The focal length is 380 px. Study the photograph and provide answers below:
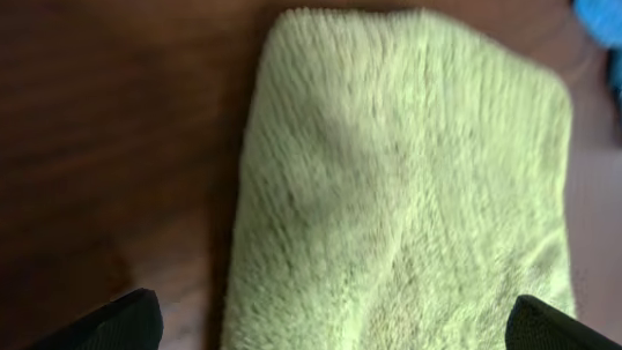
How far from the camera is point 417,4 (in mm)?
184

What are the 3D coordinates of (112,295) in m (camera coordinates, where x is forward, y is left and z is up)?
(0.105, 0.054, -0.033)

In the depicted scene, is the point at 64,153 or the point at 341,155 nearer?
the point at 64,153

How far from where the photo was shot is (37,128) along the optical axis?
9.8 centimetres

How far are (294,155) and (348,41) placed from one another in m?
0.047

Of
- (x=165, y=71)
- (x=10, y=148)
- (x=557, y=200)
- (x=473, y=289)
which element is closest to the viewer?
(x=10, y=148)

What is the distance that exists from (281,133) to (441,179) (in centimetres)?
9.5

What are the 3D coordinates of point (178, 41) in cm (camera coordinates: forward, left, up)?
(11.8, 4.1, 4.1)

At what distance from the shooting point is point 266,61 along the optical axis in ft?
0.407

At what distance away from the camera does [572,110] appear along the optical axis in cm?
28.7

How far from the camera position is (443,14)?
19.6cm

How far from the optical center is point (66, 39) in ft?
0.334

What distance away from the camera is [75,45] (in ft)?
0.338

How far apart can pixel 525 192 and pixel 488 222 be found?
0.047 meters

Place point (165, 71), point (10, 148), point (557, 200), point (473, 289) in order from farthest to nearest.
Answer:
point (557, 200) > point (473, 289) > point (165, 71) > point (10, 148)

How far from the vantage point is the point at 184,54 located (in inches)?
4.69

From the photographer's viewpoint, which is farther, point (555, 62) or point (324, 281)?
point (555, 62)

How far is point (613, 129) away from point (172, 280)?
407 mm

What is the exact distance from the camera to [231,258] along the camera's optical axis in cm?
12.2

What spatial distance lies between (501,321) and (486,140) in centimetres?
10.4

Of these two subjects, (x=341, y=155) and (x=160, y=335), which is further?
(x=341, y=155)

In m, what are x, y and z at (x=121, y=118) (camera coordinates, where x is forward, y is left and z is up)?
(0.109, 0.053, 0.016)

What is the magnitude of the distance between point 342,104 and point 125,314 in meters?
0.089
